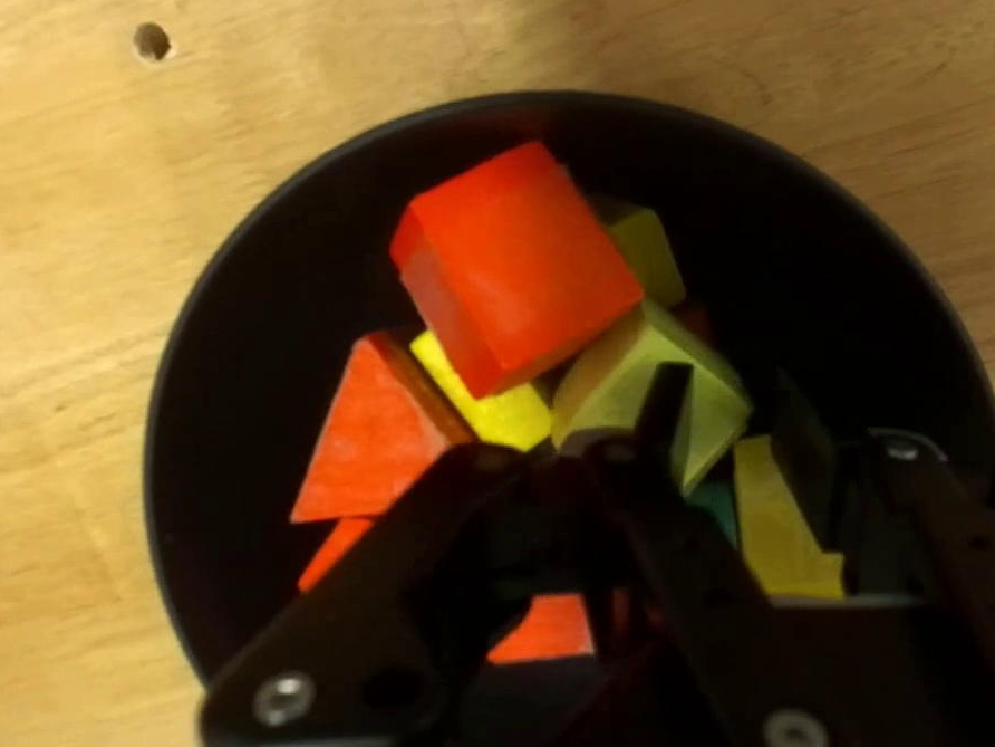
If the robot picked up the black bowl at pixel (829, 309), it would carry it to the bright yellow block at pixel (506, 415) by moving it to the left in the frame.
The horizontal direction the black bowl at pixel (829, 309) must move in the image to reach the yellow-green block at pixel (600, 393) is left.
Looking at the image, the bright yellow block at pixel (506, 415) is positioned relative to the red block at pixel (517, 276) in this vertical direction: down.
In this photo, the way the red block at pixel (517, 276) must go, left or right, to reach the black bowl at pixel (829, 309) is right.
